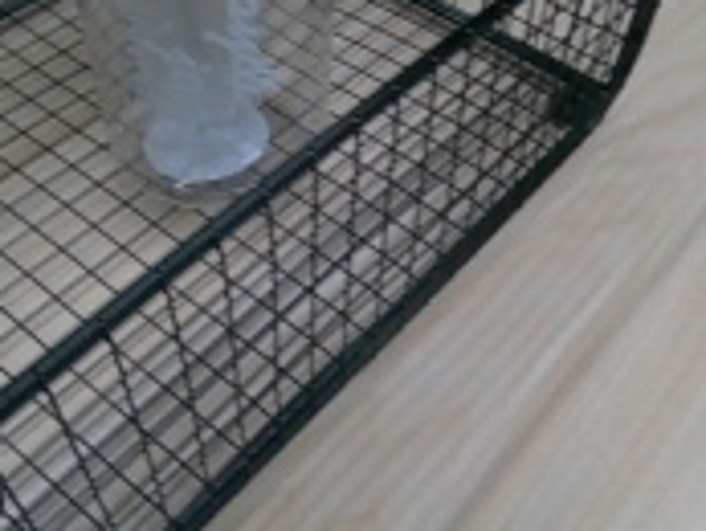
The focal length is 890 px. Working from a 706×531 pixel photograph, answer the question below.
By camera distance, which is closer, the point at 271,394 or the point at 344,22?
the point at 271,394

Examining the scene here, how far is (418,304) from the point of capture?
27.3 cm

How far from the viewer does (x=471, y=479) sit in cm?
24.3

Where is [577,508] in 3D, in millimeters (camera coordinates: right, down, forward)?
(61, 66, 239)

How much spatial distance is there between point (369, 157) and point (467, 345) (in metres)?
0.082

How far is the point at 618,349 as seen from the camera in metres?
0.272

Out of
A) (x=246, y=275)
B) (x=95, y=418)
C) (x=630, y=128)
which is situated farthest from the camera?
(x=630, y=128)

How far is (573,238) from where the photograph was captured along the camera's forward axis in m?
0.299

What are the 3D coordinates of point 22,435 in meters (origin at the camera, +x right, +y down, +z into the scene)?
(-0.092, 0.047, 0.243)

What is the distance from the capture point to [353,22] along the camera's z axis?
14.24 inches

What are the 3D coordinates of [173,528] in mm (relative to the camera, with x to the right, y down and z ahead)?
(-46, 68, 226)

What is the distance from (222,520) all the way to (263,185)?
0.108 meters

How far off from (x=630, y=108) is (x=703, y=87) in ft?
0.112

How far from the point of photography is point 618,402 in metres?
0.261

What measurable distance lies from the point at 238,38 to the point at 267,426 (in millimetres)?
105

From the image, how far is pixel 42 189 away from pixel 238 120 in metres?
0.083

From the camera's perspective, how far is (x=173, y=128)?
26.1cm

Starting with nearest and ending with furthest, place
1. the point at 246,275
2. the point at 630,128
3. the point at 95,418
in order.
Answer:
the point at 95,418 → the point at 246,275 → the point at 630,128

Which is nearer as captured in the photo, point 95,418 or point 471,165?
point 95,418

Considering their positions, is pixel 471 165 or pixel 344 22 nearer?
pixel 471 165

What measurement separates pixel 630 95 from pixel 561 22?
0.049 m

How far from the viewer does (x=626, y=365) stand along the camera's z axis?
26.8cm

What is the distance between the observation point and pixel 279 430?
0.799 ft
